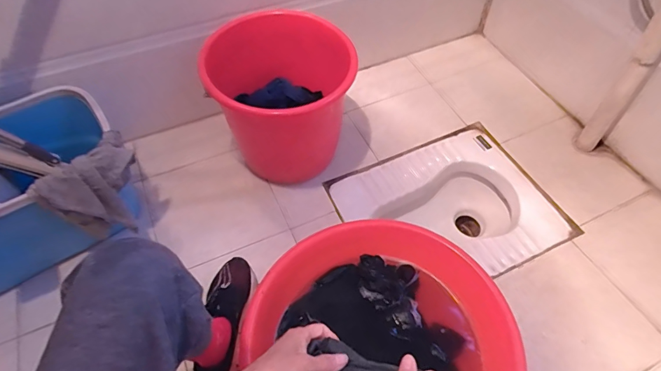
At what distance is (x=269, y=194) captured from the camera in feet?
3.507

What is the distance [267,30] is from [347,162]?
1.346ft

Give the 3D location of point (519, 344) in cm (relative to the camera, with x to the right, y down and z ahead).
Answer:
(33.3, 28.0, 69.8)

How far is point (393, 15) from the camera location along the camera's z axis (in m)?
1.296

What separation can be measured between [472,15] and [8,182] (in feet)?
4.745

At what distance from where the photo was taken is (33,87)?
96.2 centimetres

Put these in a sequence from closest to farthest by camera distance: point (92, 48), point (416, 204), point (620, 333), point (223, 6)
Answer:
point (620, 333) < point (92, 48) < point (223, 6) < point (416, 204)

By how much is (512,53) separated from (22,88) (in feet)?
4.967

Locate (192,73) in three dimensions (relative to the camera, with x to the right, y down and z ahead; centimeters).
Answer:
(-38.7, -31.5, 112.6)

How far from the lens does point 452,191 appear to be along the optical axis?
3.976ft

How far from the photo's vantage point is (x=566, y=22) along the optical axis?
123.7cm

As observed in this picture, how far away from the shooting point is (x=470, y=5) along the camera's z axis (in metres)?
1.394

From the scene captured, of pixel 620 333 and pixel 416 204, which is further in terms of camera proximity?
pixel 416 204

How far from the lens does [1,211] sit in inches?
29.67

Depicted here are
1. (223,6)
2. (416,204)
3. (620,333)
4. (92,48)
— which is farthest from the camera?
(416,204)

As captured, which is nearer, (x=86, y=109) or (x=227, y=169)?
(x=86, y=109)

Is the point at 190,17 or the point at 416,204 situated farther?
the point at 416,204

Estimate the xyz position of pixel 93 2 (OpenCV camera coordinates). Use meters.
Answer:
(-0.482, -0.373, 0.821)

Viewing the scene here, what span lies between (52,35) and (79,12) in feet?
0.311

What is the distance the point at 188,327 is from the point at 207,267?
0.524 metres

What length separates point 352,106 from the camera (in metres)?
1.282

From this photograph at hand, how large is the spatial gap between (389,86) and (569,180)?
24.57 inches

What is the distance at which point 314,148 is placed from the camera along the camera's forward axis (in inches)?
36.77
